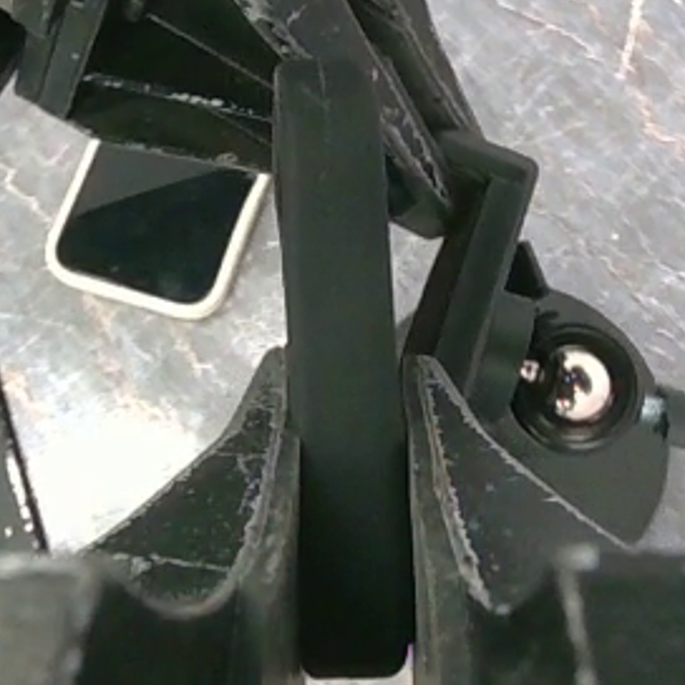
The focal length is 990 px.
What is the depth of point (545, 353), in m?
0.192
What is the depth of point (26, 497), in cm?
37.5
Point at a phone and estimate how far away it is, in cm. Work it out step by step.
Position in the image: (149, 230)
Edges: (67, 203), (244, 253)
Size in pixels = sqrt((244 - 67)^2 + (253 - 203)^2) = 184 px
True size ≈ 7.7 cm
Distance = focal length * true size / size in pixels = 990 * 7.7 / 184 = 41.4 cm
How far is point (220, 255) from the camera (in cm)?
39.7
